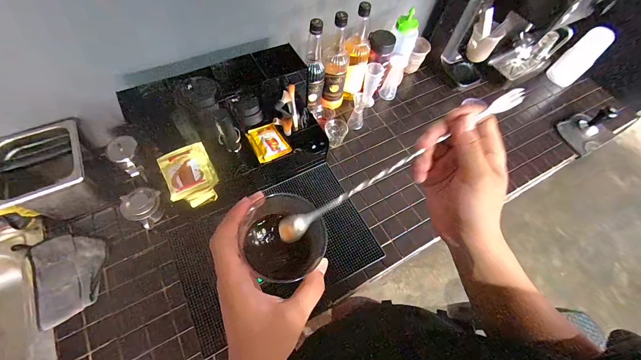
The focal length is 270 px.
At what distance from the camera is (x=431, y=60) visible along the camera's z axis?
3.159 feet

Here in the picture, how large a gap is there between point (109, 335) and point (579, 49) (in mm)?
1569

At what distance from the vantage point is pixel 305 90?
696 millimetres

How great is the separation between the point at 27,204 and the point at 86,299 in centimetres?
23.9

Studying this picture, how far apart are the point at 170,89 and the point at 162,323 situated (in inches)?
19.44

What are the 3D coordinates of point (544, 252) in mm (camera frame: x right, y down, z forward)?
(1267, 411, 1554)

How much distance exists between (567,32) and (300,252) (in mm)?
1153

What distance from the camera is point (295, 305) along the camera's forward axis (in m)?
0.239

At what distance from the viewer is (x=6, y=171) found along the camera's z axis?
56.0 centimetres

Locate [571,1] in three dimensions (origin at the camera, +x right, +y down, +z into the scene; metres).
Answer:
(0.674, -0.478, 0.736)

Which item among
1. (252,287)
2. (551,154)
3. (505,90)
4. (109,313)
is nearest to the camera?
(252,287)

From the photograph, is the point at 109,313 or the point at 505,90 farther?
the point at 505,90

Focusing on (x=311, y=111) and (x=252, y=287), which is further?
(x=311, y=111)

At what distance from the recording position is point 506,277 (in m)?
0.272

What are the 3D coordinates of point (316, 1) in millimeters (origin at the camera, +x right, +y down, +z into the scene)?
(-10, -486, 744)

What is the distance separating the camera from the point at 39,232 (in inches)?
25.29

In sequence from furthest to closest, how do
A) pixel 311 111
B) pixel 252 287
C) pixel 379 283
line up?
pixel 379 283 → pixel 311 111 → pixel 252 287

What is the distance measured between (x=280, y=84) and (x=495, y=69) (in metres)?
0.742

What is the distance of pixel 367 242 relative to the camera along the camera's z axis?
0.666 metres

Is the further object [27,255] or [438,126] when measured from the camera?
[27,255]

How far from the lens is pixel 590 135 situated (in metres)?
0.884

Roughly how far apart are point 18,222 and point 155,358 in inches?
17.85

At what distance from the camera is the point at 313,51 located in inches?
27.30
